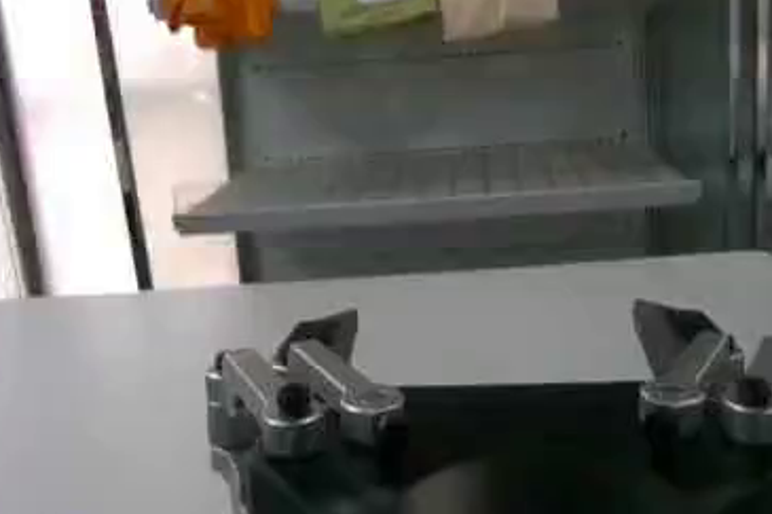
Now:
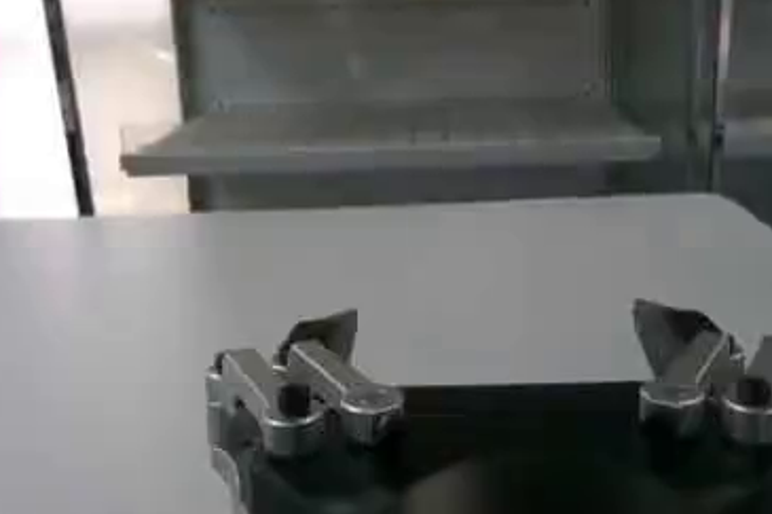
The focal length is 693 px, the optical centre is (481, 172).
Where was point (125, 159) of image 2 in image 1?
[177, 218]
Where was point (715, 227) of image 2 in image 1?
[766, 286]
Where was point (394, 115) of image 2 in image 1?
[435, 165]
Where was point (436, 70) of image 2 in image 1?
[475, 119]
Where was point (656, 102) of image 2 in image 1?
[696, 146]
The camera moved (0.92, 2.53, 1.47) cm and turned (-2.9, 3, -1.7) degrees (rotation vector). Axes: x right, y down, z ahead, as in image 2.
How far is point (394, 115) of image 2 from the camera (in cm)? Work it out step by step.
Same point in image 1: (435, 165)
Lens distortion: small
Corrected for the turn = (435, 165) rotated by (2.9, -3, 1.7) degrees = (399, 128)
Shift in y = 128 - 115 = 13 px
Pixels from centre = 128 - 172 = -44 px
Depth = (focal length * move down - pixels from centre * move ahead) / shift = (693 * 2.53 - (-44) * 1.47) / 13 = (1753.29 - (-64.68)) / 13 = 1817.97 / 13 = 139.8 cm
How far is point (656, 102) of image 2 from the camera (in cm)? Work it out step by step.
Same point in image 1: (696, 146)
Lens distortion: small
Corrected for the turn = (696, 146) rotated by (2.9, -3, 1.7) degrees = (659, 117)
Shift in y = 117 - 102 = 15 px
Pixels from centre = 117 - 172 = -55 px
Depth = (focal length * move down - pixels from centre * move ahead) / shift = (693 * 2.53 - (-55) * 1.47) / 15 = (1753.29 - (-80.85)) / 15 = 1834.14 / 15 = 122.3 cm
